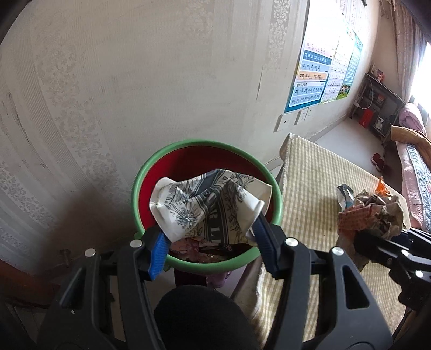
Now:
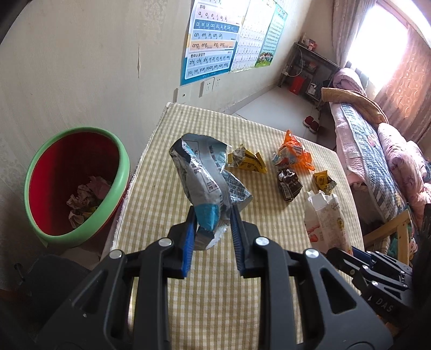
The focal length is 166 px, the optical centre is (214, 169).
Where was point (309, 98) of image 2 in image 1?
[376, 133]
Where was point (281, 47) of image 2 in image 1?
[356, 79]
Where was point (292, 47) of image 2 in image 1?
[364, 78]
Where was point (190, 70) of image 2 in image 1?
[294, 98]
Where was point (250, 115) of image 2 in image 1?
[328, 146]
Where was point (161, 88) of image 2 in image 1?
[270, 112]
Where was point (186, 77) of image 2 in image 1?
[289, 105]
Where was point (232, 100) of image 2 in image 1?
[315, 130]
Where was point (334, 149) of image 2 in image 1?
[401, 192]
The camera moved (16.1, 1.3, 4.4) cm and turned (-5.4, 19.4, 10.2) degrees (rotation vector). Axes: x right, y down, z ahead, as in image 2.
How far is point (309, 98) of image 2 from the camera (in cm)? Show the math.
Match in image 1: (376, 133)
Lens distortion: too large to triangulate
Depth ≈ 198.1 cm
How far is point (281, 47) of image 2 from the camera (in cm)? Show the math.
Match in image 1: (356, 79)
Lens distortion: too large to triangulate
Depth ≈ 123.9 cm
